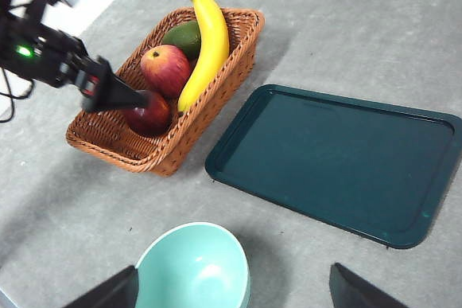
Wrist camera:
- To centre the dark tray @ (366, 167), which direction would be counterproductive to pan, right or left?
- left
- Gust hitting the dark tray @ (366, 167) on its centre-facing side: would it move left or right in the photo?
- right
